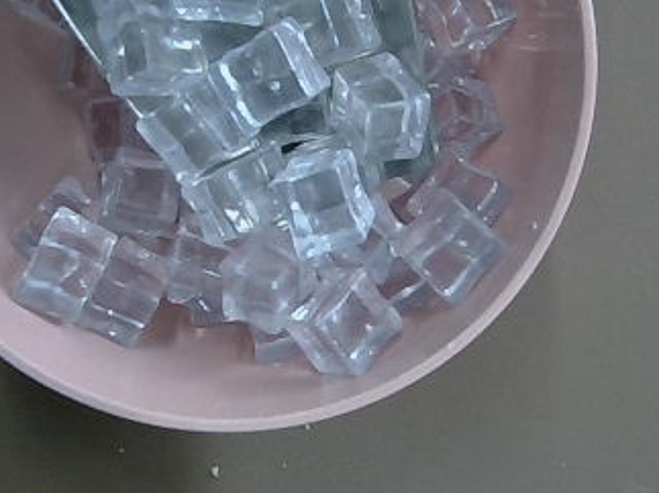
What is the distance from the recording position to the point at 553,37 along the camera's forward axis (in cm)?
27.5

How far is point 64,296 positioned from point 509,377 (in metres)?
0.17

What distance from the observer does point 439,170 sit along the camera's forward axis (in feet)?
0.95

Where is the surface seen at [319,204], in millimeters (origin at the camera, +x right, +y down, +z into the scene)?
(-3, -12, 263)

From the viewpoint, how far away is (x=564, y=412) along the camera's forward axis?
35.2cm

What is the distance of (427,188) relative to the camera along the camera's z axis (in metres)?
0.28

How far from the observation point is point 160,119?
0.27 meters

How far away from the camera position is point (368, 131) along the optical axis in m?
0.26

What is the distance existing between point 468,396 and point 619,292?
6.9 cm

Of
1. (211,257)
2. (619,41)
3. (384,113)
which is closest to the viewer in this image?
(384,113)

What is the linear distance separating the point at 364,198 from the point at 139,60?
0.243 ft

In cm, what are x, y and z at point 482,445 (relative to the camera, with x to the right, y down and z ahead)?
(5.7, 7.4, 35.2)

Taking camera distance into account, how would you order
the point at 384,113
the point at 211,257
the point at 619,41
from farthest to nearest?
the point at 619,41 > the point at 211,257 > the point at 384,113

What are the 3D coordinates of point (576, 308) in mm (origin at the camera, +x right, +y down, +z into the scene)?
(92, 23, 351)

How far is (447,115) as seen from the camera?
308 millimetres

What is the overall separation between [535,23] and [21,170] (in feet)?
0.56

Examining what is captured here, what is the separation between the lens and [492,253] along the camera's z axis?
10.80 inches

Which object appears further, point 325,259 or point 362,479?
point 362,479

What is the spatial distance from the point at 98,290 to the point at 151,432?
84 mm

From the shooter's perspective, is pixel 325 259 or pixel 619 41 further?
pixel 619 41

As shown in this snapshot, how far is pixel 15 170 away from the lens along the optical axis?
1.018ft

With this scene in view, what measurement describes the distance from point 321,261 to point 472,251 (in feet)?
0.15
